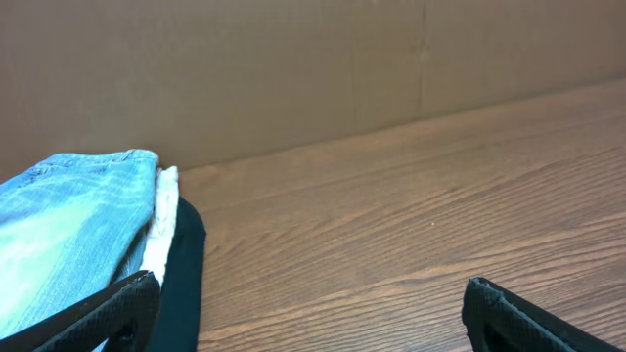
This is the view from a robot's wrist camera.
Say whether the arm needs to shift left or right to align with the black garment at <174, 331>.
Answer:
left
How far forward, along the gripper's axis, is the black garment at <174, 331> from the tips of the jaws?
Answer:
12.4 cm
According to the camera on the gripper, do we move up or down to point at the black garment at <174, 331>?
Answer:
down
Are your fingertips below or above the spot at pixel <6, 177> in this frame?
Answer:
below
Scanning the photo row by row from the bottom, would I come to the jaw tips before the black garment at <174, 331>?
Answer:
no
